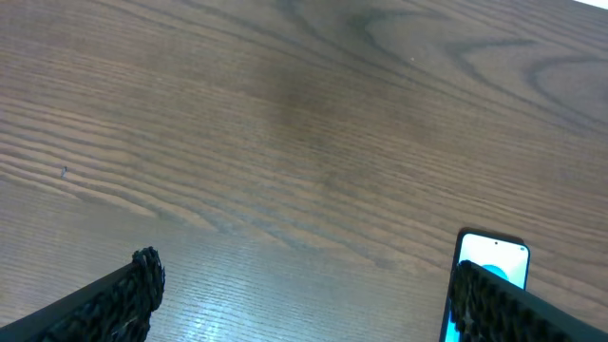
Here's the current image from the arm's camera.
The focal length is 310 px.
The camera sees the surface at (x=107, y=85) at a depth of 0.312 m.
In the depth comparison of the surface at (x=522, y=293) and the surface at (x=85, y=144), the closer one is the surface at (x=522, y=293).
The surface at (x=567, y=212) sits 0.336 m from the camera.
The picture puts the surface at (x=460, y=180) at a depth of 0.331 m.
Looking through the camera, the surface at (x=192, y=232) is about 0.304 m away.
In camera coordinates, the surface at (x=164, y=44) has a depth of 0.321 m.
